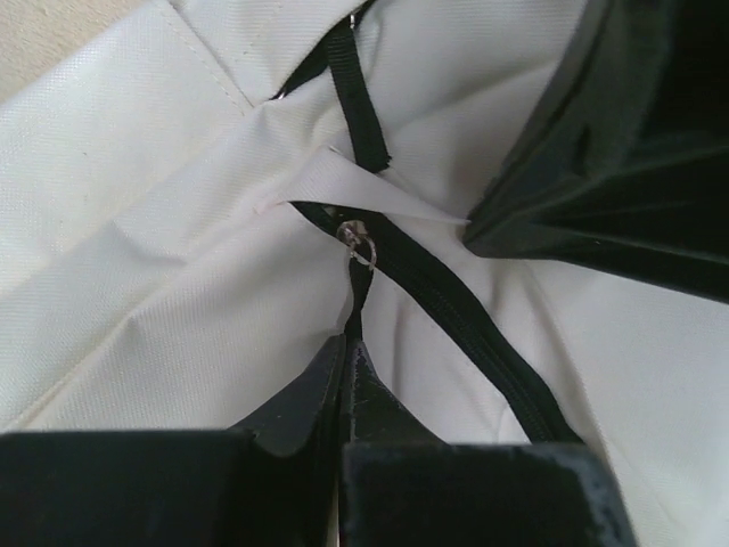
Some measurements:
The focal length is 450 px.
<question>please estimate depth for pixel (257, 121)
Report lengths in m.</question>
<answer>~0.143 m</answer>
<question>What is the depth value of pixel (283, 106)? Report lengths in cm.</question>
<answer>~14.3 cm</answer>
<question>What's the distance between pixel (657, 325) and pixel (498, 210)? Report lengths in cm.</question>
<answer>~8.2 cm</answer>
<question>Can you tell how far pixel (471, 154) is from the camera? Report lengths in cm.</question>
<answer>~14.4 cm</answer>
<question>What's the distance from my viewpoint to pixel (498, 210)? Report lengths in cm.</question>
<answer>~11.8 cm</answer>
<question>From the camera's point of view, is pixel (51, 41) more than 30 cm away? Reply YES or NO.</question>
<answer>NO</answer>
